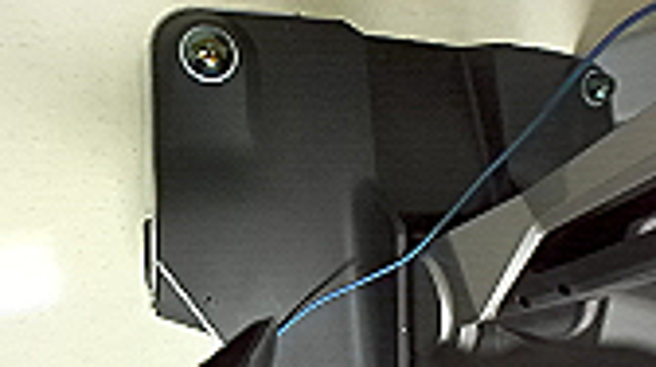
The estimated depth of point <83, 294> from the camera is 55 cm.
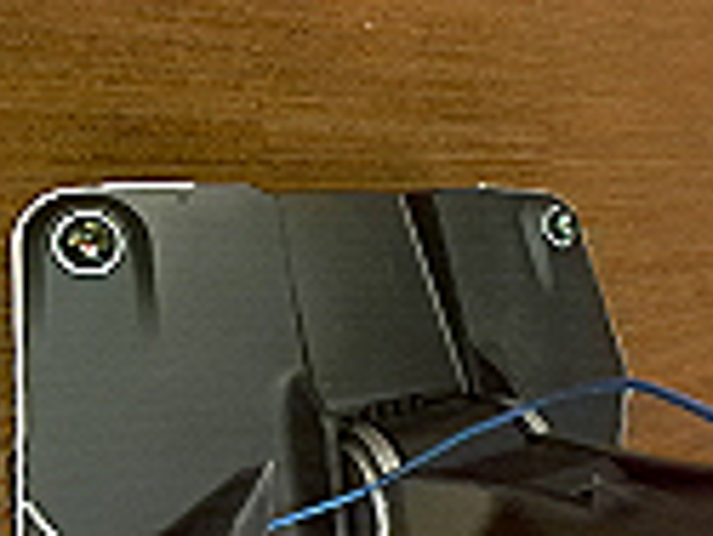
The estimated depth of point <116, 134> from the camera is 77 cm.
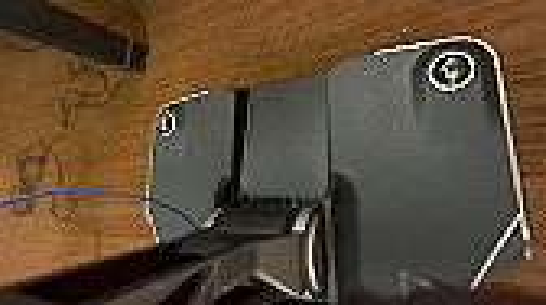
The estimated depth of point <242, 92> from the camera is 60 cm.
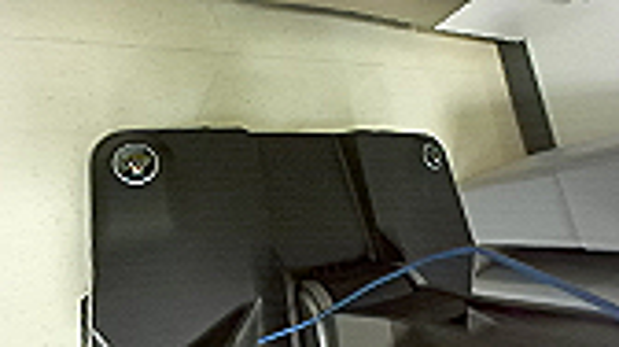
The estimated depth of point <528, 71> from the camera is 127 cm.
